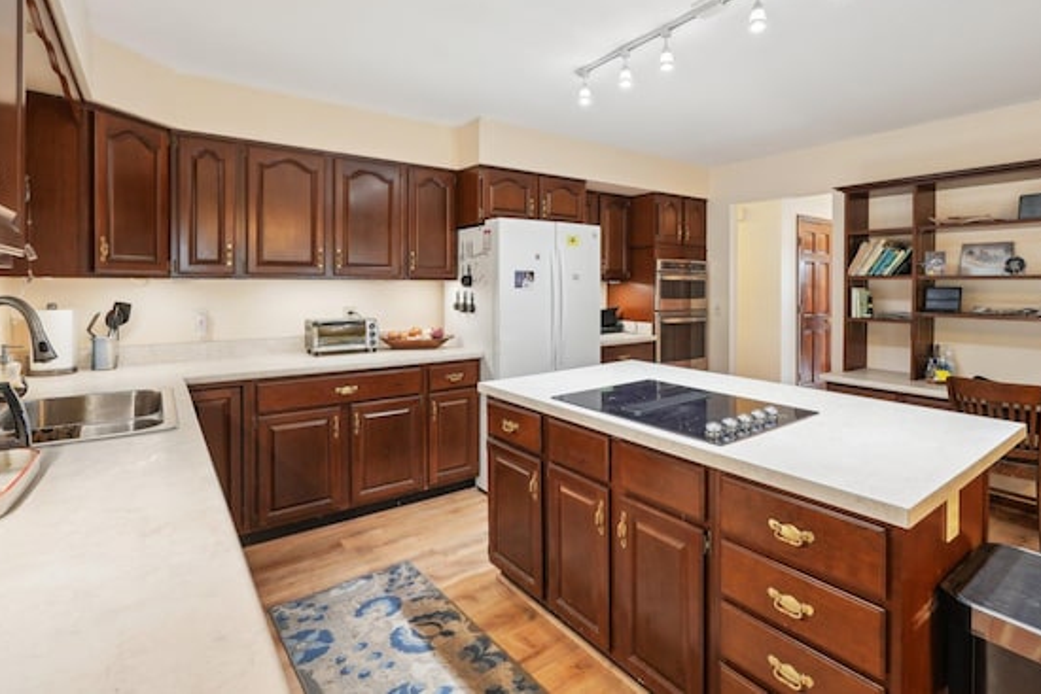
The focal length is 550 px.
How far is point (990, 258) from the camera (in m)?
3.514
